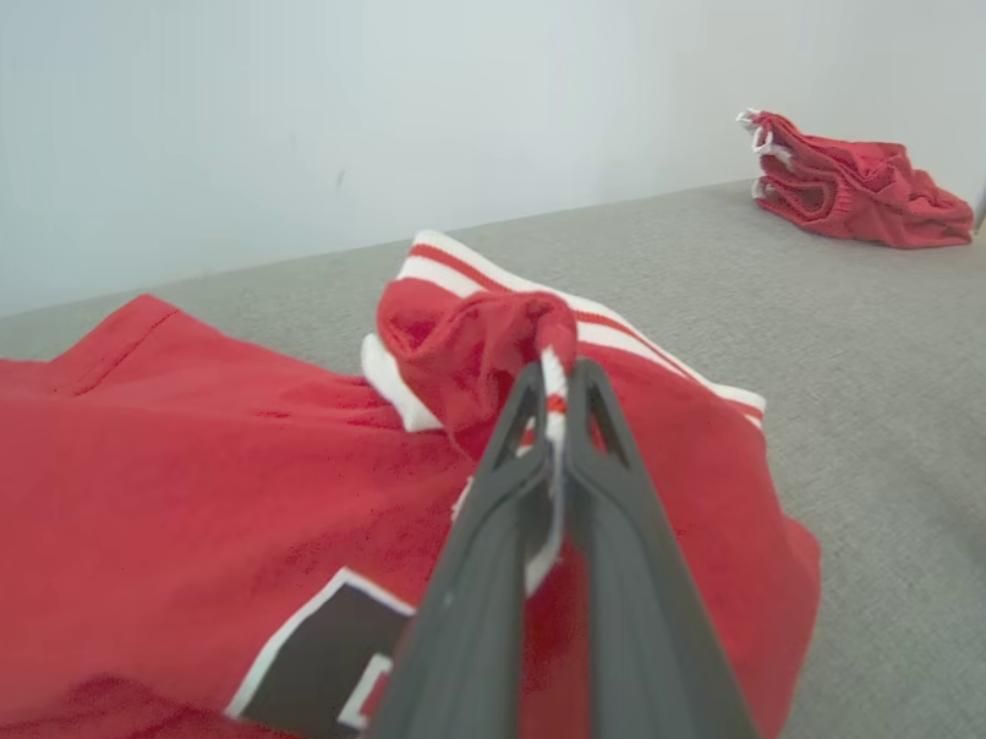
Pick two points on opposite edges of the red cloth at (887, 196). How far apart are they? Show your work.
Actual size ≈ 16.9 cm
Endpoints: (761, 165), (973, 217)
Size in pixels = √((973 - 761)² + (217 - 165)²) = 218 px
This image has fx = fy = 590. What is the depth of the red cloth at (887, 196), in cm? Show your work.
Distance = focal length · actual size / size in pixels = 590 · 16.9 / 218 = 45.7 cm
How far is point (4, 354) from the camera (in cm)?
25.5
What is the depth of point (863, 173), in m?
0.423
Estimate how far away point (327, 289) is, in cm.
32.4
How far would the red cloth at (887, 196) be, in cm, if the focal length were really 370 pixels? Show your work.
Distance = focal length · actual size / size in pixels = 370 · 16.9 / 218 = 28.7 cm
